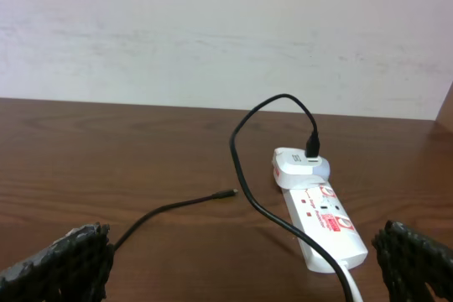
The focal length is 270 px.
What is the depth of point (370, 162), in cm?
47.1
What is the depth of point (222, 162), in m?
0.436
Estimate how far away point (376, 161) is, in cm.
47.6
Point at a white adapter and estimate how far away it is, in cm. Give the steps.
Location: (300, 172)
Edges: (274, 168), (329, 168)
Size in the image = 329 - 274 = 55 px
Physical size ≈ 6.9 cm
Depth = focal length · physical size / size in the image = 270 · 6.9 / 55 = 33.9 cm
